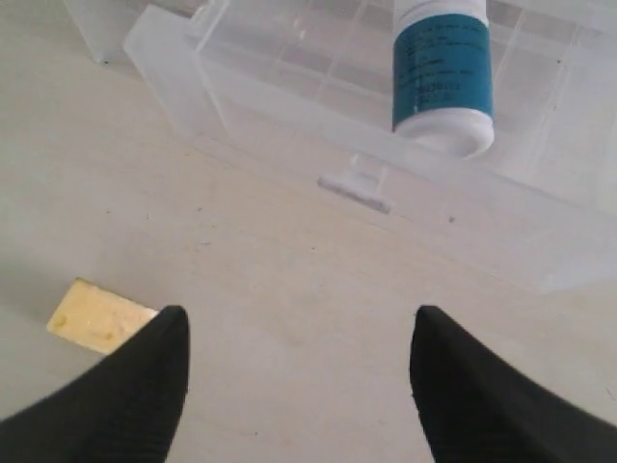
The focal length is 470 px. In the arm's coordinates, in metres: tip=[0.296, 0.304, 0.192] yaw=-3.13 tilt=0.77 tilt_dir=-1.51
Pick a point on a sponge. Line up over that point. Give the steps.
Sponge: pixel (97, 316)
Where the gripper would land: (311, 388)
Gap right in the picture ~ -0.128 m
Gap up in the picture ~ 0.036 m
Picture right, in the arm's axes = (cos(yaw), sin(yaw)) = (cos(-3.13), sin(-3.13)) = (-1.000, -0.012)
Picture up, in the arm's axes = (-sin(yaw), cos(yaw)) = (0.012, -1.000)
Move = gap right * picture right + gap up * picture up = -0.128 * (-1.000, -0.012) + 0.036 * (0.012, -1.000) = (0.128, -0.034) m
New position = tip + move = (0.296, 0.304) + (0.128, -0.034) = (0.424, 0.270) m
Distance to move = sqrt(0.128**2 + (-0.034)**2) = 0.132 m
Lined up already (within 0.02 m)? 0.132 >= 0.02, so no
